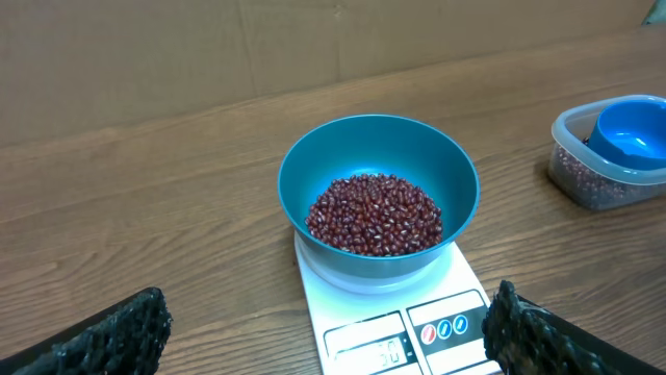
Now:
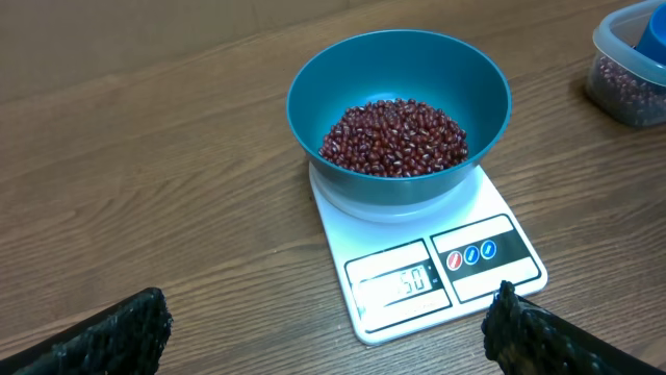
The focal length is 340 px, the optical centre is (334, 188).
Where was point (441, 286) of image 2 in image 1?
[415, 360]
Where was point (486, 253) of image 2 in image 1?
[458, 328]
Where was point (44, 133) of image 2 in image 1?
[35, 181]
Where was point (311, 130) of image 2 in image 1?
[299, 199]
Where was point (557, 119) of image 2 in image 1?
[524, 198]
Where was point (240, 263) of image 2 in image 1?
[221, 326]
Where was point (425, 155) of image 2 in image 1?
[403, 231]
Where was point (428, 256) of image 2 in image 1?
[403, 329]
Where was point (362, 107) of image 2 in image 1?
[347, 180]
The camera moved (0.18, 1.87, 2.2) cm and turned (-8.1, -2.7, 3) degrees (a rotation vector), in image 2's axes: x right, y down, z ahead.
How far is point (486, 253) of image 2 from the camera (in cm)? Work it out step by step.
Match in image 1: (458, 328)
Lens distortion: small
Without the rotation = (458, 328) rotated by (8.1, 2.7, -3) degrees = (476, 270)
Shift in y = 270 − 253 = 17 px
Pixels from centre = 270 − 188 = 82 px
Depth = (focal length × move down − pixels from centre × move ahead) ÷ shift = (340 × 1.87 − 82 × 2.2) ÷ 17 = (635.8 − 180.4) ÷ 17 = 455.4 ÷ 17 = 26.8 cm
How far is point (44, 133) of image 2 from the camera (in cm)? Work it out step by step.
Match in image 1: (35, 181)
Lens distortion: small
Without the rotation = (35, 181) rotated by (8.1, 2.7, -3) degrees = (58, 149)
Shift in y = 149 − 133 = 16 px
Pixels from centre = 149 − 188 = -39 px
Depth = (focal length × move down − pixels from centre × move ahead) ÷ shift = (340 × 1.87 − (-39) × 2.2) ÷ 16 = (635.8 − (-85.8)) ÷ 16 = 721.6 ÷ 16 = 45.1 cm
